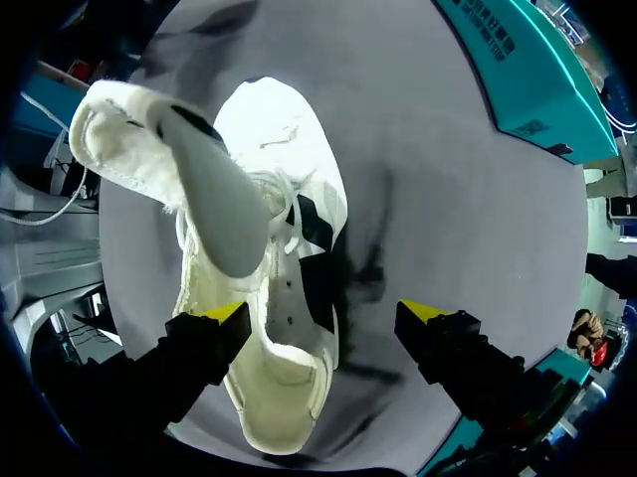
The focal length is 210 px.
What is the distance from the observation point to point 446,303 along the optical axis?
18.5 cm

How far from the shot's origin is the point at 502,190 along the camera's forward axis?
0.589ft

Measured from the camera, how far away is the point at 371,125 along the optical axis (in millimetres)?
185

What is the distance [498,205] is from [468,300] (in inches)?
4.50

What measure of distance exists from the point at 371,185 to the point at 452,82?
0.604 feet

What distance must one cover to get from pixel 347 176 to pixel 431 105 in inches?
5.15

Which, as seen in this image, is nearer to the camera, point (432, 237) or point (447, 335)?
point (447, 335)

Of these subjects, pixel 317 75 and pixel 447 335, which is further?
pixel 317 75

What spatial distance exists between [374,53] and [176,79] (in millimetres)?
275

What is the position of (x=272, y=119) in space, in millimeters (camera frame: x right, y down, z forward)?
(-48, -103, 176)

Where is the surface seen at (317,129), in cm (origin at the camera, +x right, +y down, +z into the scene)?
(-0.6, -9.3, 18.2)

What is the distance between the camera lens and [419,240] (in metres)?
0.18

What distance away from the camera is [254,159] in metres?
0.17

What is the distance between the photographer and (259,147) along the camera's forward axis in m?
0.18

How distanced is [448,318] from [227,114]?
246 millimetres

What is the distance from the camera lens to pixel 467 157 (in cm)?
18.1

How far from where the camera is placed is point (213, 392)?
197 millimetres

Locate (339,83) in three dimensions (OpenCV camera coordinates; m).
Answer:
(0.018, -0.153, 0.185)

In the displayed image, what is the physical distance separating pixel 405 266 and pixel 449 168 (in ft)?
0.36

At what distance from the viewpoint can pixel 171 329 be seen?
0.06m
